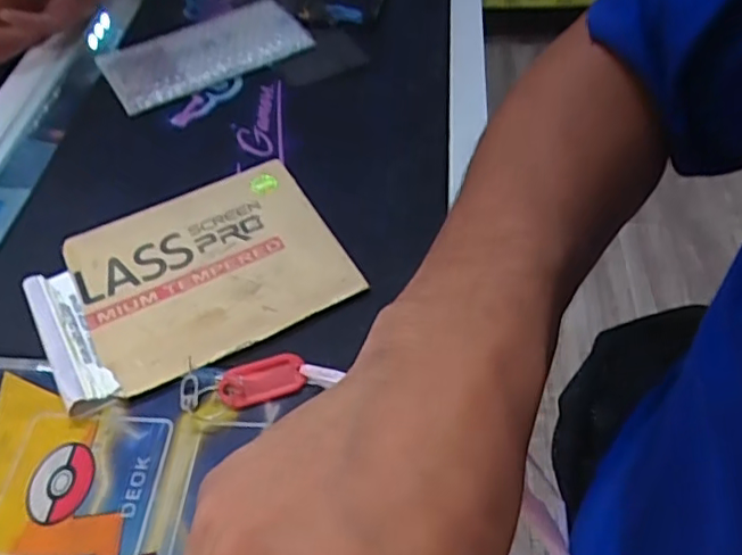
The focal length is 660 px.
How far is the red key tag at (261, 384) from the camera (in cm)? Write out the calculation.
Edge pixels: (217, 389), (304, 363)
Actual size: about 4.8 cm
Apparent size = sqrt((304 - 217)^2 + (389 - 363)^2) = 91 px
Depth = focal length * actual size / apparent size = 660 * 4.8 / 91 = 34.8 cm
